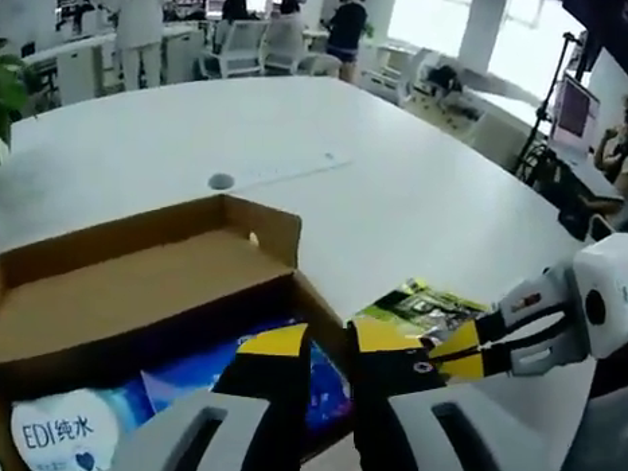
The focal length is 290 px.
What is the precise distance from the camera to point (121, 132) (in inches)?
18.50

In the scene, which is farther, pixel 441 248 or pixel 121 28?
pixel 121 28

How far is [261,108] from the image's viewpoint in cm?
64.7

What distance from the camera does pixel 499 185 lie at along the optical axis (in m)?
0.571

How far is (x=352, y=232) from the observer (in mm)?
375

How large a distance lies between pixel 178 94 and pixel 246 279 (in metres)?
0.702

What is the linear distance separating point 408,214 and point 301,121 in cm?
34.6

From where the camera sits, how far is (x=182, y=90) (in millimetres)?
680

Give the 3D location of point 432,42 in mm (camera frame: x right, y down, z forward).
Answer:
(2072, -3296, 3810)

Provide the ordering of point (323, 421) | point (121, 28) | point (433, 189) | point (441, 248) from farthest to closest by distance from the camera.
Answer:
point (121, 28), point (433, 189), point (441, 248), point (323, 421)

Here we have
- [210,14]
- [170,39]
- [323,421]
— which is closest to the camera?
[323,421]

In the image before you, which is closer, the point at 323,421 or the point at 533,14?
the point at 323,421

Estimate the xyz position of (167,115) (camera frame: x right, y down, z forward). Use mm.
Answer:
(-341, -265, 551)

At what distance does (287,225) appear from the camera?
21.5 cm

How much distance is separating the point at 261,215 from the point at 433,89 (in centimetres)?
445.7

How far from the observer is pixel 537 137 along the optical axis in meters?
1.442

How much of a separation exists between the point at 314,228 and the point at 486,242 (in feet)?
0.918

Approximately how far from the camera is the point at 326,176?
0.460 metres

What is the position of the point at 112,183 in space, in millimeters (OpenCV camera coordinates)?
(-314, -69, 356)

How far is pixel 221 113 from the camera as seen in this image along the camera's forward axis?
1.934ft

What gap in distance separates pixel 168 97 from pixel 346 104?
0.514 meters

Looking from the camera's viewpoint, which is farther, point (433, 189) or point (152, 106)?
point (152, 106)

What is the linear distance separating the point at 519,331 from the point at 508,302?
17.7 cm
